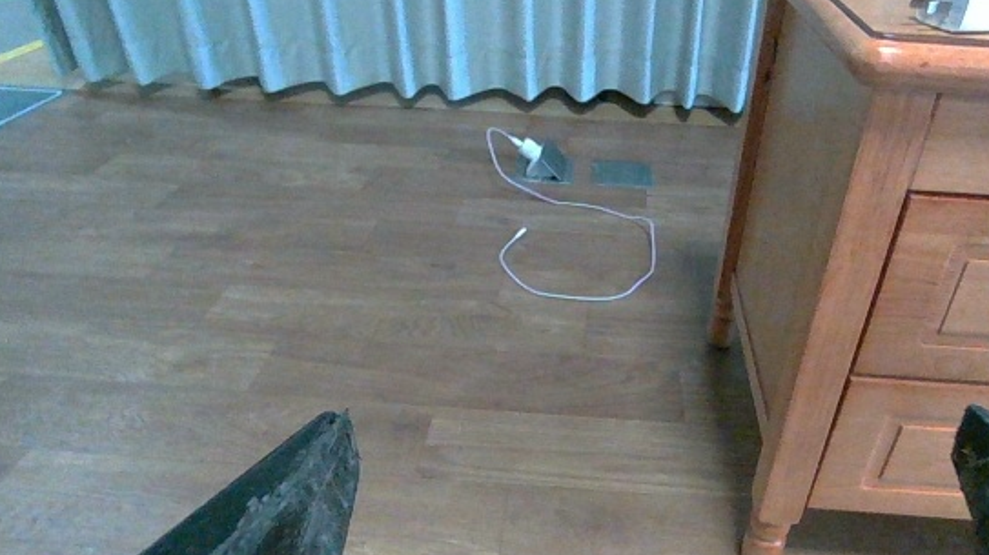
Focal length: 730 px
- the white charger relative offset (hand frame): 7.9in right, 0.4in up, 13.6in forward
